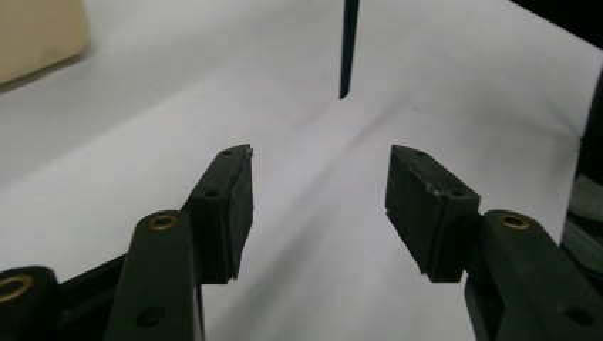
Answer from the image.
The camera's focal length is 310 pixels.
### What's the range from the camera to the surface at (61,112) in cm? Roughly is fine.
16 cm

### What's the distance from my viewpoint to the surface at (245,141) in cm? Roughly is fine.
17 cm

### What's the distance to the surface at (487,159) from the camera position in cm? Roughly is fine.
22 cm

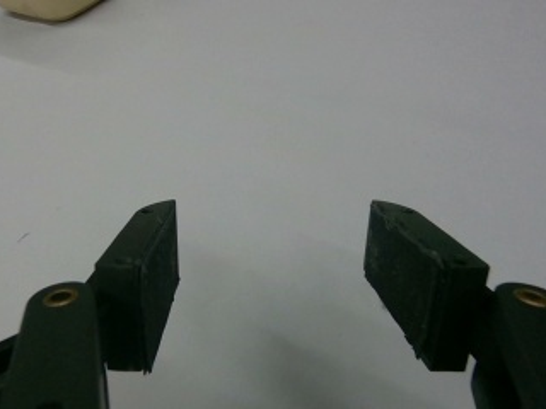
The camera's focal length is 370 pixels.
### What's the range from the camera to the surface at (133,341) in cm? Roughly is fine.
7 cm

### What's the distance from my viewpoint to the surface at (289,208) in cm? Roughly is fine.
17 cm

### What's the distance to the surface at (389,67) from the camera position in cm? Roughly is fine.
25 cm

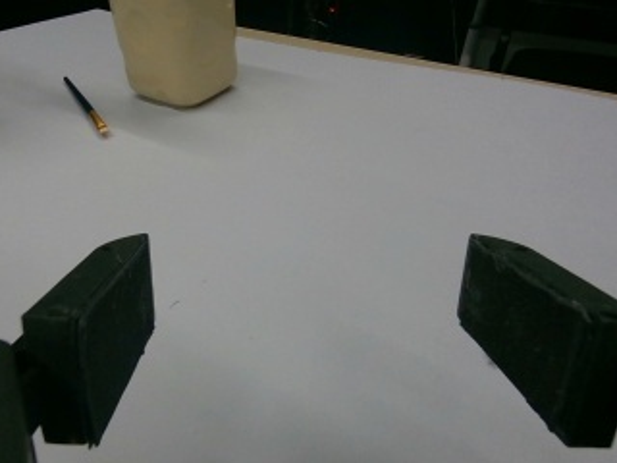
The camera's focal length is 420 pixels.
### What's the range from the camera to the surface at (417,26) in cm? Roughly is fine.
174 cm

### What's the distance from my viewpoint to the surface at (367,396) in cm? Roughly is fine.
17 cm

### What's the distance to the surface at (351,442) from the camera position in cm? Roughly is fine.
15 cm

